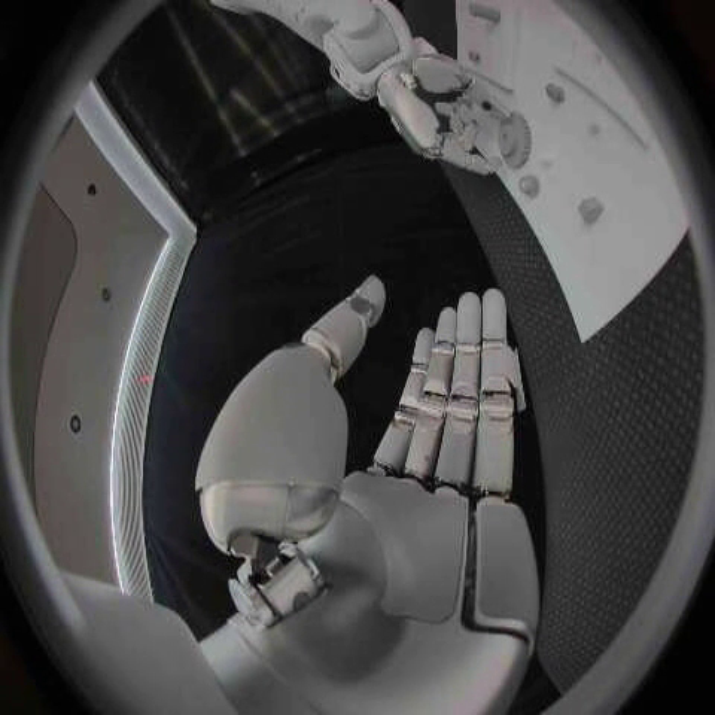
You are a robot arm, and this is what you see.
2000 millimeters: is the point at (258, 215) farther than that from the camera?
no
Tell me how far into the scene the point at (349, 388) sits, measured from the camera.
665 millimeters
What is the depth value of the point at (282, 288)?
857 millimeters
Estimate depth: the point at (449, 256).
724 millimeters
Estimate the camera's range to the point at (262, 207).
1112 millimeters
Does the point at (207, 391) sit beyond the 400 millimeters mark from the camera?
yes
